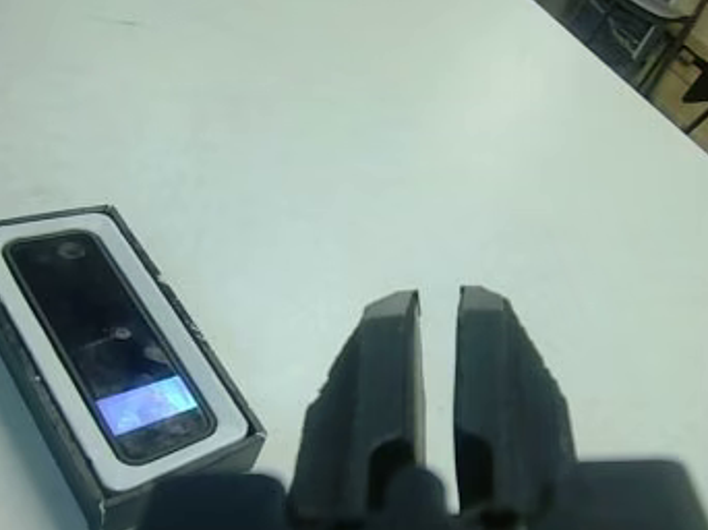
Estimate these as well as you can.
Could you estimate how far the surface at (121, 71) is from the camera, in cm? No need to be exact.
Looks like 33 centimeters.
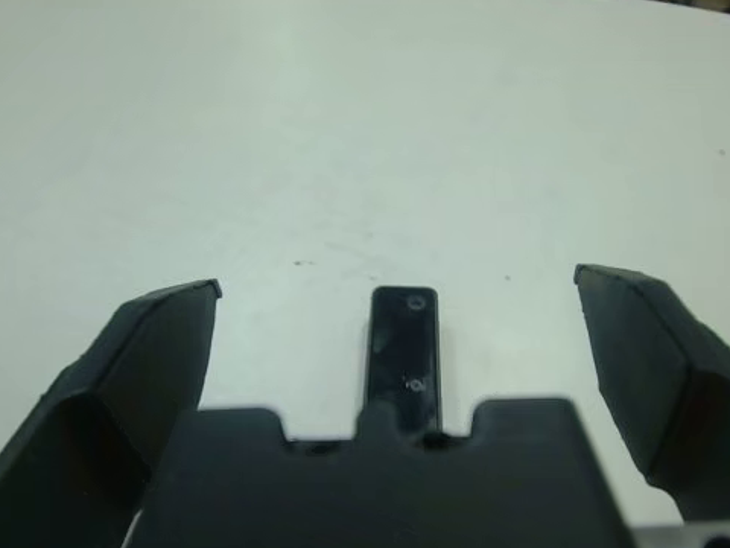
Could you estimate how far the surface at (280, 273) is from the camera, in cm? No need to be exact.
Looks like 21 centimeters.
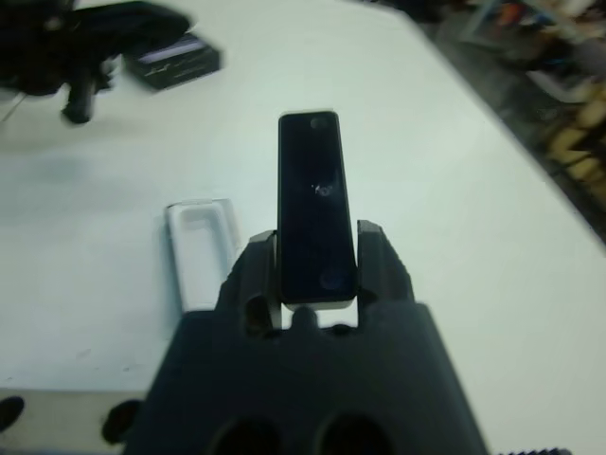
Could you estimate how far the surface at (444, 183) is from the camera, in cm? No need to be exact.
Looks like 38 centimeters.
